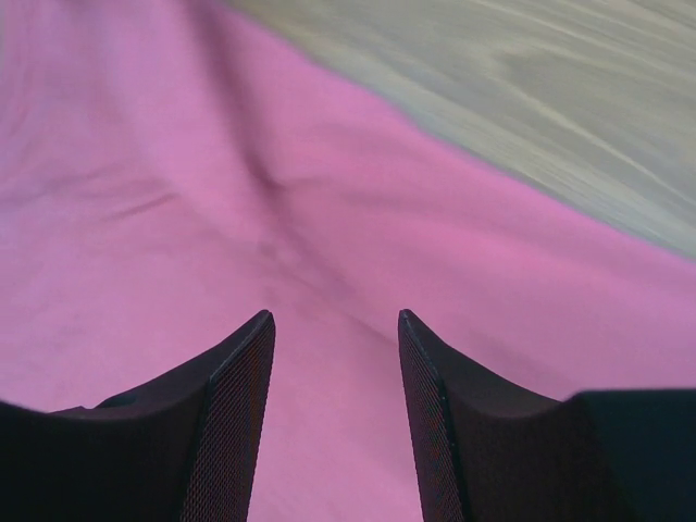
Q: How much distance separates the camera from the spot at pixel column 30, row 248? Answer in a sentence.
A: From where the picture was taken, the spot at pixel column 30, row 248 is about 29.3 cm away.
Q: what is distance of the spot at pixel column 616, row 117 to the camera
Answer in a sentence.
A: The range from the camera to the spot at pixel column 616, row 117 is 20.7 cm.
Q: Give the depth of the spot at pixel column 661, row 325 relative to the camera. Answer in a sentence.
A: Looking through the camera, the spot at pixel column 661, row 325 is about 20.4 cm away.
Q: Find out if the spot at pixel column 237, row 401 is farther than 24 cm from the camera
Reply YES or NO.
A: NO
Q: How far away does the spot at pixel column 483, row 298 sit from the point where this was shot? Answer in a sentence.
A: The camera is separated from the spot at pixel column 483, row 298 by 22.3 cm.
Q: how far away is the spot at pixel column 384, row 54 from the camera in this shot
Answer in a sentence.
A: The depth of the spot at pixel column 384, row 54 is 23.3 cm.
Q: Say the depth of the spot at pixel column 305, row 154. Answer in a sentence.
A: Along the camera's viewing axis, the spot at pixel column 305, row 154 is 23.8 cm out.
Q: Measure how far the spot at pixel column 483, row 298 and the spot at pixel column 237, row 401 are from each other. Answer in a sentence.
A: In the real scene, the spot at pixel column 483, row 298 and the spot at pixel column 237, row 401 are separated by 15.6 cm, point to point.
